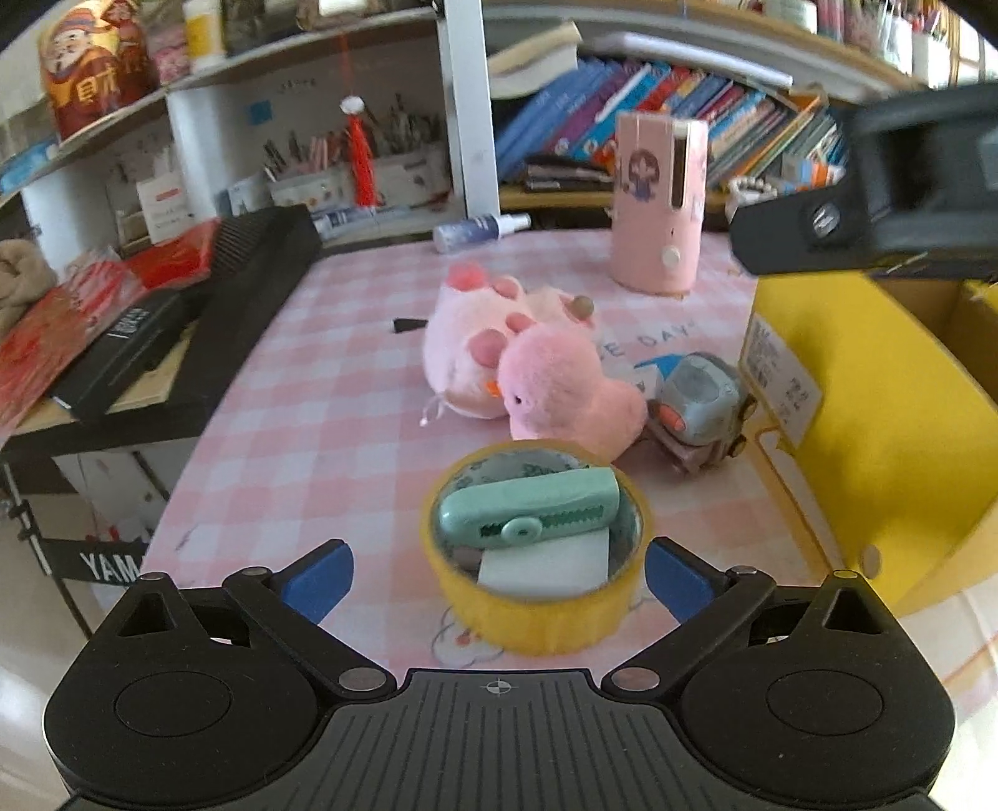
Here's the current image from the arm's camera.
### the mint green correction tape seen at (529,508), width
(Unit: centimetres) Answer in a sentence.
The span of the mint green correction tape seen at (529,508) from edge to edge is 2.6 centimetres.

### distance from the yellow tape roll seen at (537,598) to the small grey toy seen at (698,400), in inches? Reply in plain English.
Straight-line distance, the yellow tape roll seen at (537,598) to the small grey toy seen at (698,400): 4.7 inches.

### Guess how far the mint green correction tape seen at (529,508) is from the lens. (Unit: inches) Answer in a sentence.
The camera sees the mint green correction tape seen at (529,508) at a depth of 6.8 inches.

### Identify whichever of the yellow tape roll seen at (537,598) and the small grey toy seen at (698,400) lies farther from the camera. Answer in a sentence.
Between the yellow tape roll seen at (537,598) and the small grey toy seen at (698,400), the one lying at greater depth is the small grey toy.

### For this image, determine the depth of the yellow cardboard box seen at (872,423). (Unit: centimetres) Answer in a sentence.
Along the camera's viewing axis, the yellow cardboard box seen at (872,423) is 16.6 centimetres out.

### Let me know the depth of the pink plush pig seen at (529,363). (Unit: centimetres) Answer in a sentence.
The depth of the pink plush pig seen at (529,363) is 19.8 centimetres.

